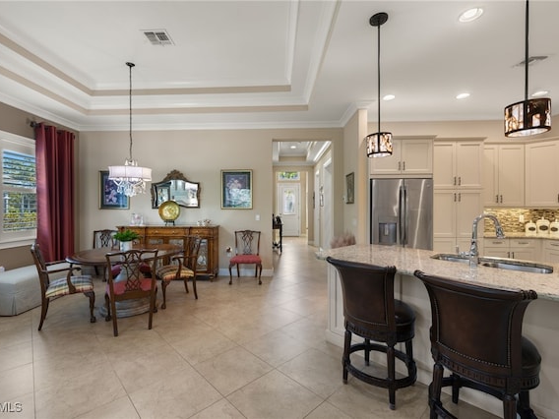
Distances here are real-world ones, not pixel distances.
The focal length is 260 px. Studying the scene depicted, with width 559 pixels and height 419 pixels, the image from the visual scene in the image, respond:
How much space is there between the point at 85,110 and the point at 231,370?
492cm

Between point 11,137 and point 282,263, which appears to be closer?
point 11,137

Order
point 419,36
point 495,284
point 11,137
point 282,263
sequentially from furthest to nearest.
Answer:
point 282,263, point 11,137, point 419,36, point 495,284

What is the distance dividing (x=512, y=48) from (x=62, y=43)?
498 centimetres

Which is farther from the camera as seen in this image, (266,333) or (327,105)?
(327,105)

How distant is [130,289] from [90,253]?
3.25 feet

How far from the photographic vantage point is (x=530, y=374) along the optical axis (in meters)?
1.33

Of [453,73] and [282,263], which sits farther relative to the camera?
[282,263]

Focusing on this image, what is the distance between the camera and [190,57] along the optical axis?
3356 millimetres

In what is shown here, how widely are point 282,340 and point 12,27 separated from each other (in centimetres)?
447

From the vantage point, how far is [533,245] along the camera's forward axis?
4285 millimetres

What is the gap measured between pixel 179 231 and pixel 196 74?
259 centimetres

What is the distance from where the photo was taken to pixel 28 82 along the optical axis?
132 inches

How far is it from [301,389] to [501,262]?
1865 millimetres

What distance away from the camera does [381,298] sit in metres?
1.73

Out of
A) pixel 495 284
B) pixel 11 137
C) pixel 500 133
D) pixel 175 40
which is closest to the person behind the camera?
pixel 495 284

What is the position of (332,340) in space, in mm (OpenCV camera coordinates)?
(519, 1316, 2592)

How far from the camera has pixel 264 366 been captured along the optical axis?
2193 mm

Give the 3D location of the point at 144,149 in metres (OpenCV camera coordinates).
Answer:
(-2.69, -1.18, 4.95)

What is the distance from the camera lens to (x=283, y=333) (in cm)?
275

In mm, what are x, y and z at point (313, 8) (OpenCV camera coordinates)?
(304, -1841, 2362)

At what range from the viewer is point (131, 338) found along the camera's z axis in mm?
2587

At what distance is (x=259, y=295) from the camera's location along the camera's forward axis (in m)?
3.91
